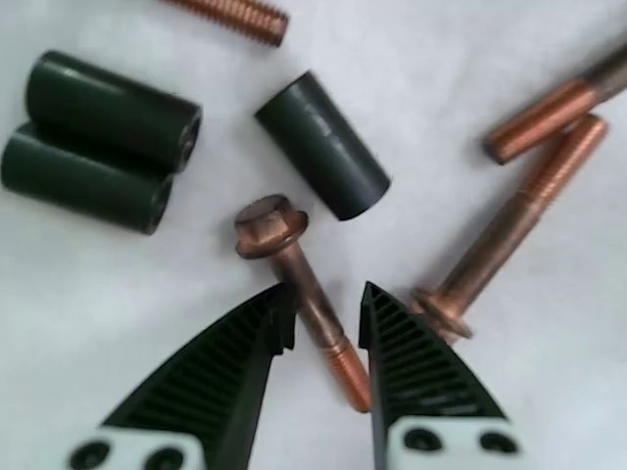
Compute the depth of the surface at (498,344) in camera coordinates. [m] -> 0.140 metres or so.
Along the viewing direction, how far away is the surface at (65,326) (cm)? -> I'd say 13.0 centimetres.
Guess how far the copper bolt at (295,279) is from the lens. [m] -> 0.123 metres or so.
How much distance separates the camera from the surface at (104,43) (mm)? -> The depth is 108 millimetres.
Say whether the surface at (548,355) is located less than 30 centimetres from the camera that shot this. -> yes
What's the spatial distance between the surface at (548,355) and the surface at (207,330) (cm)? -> Approximately 10.8 centimetres.
